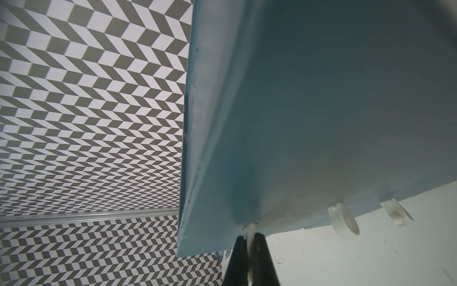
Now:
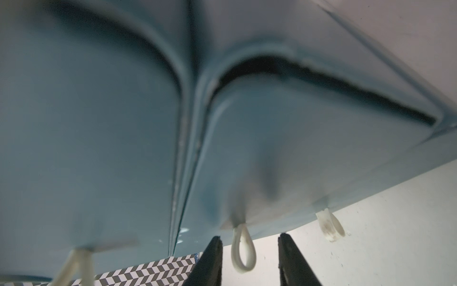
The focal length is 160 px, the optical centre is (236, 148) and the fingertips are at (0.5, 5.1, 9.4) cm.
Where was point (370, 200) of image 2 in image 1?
[444, 189]
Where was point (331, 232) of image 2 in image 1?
[401, 217]
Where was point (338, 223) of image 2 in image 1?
[405, 210]
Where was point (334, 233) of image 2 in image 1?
[404, 218]
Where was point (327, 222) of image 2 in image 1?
[395, 209]
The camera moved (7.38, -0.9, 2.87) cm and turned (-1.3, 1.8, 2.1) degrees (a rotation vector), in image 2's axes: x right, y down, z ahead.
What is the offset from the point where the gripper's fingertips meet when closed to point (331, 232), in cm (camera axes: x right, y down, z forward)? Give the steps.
Match in image 1: (401, 217)
Lens distortion: small
Without the rotation = (401, 217) rotated by (1.3, -1.8, -2.1) degrees = (392, 205)
Disparity in x = 392 - 331 = 61 px
Pixels from centre = 392 - 236 = 156 px
Depth = (focal length * move right - pixels from centre * move ahead) / disparity = (160 * 7.38 - 156 * 2.87) / 61 = (1180.8 - 447.72) / 61 = 733.08 / 61 = 12.0 cm
Right of the camera ≈ 7.1 cm
Down from the camera ≈ 5.9 cm
From the fingertips = (right, down, depth) - fingertips = (7.1, 5.9, 12.0) - (0.5, 5.1, 9.4) = (6.6, 0.8, 2.6) cm
Would the fingertips close on that exact spot? no
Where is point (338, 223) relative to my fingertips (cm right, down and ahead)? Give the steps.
Match in image 1: (405, 210)
Lens distortion: small
Without the rotation = (405, 210) rotated by (1.3, -1.8, -2.1) degrees = (395, 198)
Disparity in x = 395 - 338 = 57 px
Pixels from centre = 395 - 236 = 159 px
Depth = (focal length * move right - pixels from centre * move ahead) / disparity = (160 * 7.38 - 159 * 2.87) / 57 = (1180.8 - 456.33) / 57 = 724.47 / 57 = 12.7 cm
Right of the camera ≈ 8.1 cm
Down from the camera ≈ 5.5 cm
From the fingertips = (right, down, depth) - fingertips = (8.1, 5.5, 12.7) - (0.5, 5.1, 9.4) = (7.6, 0.4, 3.3) cm
Would the fingertips close on that exact spot? no
